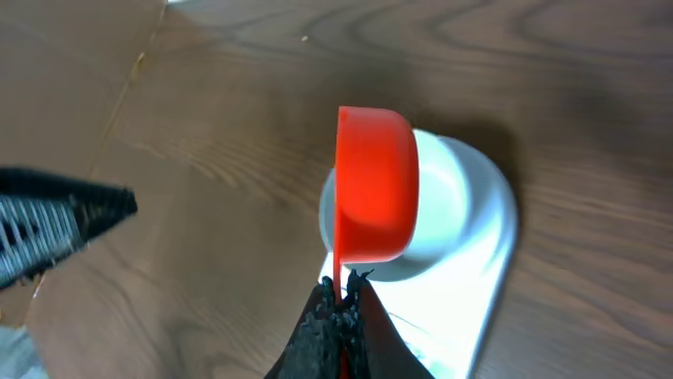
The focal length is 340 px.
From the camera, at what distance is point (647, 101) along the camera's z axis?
0.255m

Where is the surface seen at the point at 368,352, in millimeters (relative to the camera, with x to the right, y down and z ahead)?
(6, 30, 62)

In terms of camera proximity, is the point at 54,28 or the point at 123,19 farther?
the point at 123,19

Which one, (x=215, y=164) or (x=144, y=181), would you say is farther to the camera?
(x=144, y=181)

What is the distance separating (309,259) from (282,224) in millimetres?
62

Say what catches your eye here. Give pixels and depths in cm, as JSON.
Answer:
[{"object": "scoop", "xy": [375, 184], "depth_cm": 9.1}]

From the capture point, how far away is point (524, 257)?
26.9 cm

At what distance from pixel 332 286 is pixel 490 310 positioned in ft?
0.703

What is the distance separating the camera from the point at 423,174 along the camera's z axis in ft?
0.945

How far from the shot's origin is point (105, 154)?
0.761 meters

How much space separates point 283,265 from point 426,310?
18.0 centimetres

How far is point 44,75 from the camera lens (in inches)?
27.52

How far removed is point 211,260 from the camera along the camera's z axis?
0.468 meters

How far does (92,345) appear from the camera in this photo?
57.1 centimetres

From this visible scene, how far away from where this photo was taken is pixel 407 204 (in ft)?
0.304

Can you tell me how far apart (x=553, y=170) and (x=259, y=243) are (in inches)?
12.74

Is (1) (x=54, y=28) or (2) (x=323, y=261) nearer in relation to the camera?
(2) (x=323, y=261)

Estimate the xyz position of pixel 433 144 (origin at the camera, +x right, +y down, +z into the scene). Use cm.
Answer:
(7.4, -3.2, 25.2)
